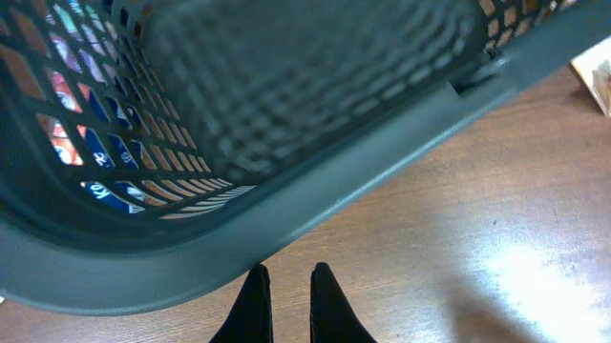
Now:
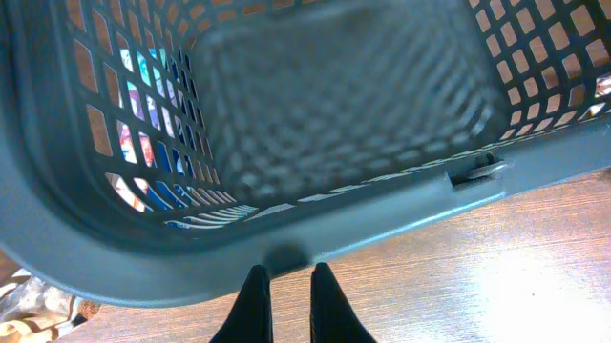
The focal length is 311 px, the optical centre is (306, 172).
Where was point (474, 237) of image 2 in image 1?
[435, 170]
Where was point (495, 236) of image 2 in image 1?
[456, 167]
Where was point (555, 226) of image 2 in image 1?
[517, 153]
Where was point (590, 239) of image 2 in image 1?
[552, 165]
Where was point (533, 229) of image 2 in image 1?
[495, 158]
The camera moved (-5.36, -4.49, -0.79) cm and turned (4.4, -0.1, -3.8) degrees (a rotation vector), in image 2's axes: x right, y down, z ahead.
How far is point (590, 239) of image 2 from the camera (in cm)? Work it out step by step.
In image 1: (552, 165)
Lens distortion: small
Without the rotation = (552, 165) rotated by (-4.4, 0.1, 3.8) degrees = (553, 205)
Shift in x = 553 - 590 = -37 px
Pixels from centre = 553 - 306 = 247 px
Depth = (focal length · move right - pixels from centre · move ahead) / shift = (311 · (-5.36) - 247 · (-0.79)) / (-37) = (-1666.96 - (-195.13)) / (-37) = -1471.83 / (-37) = 39.8 cm
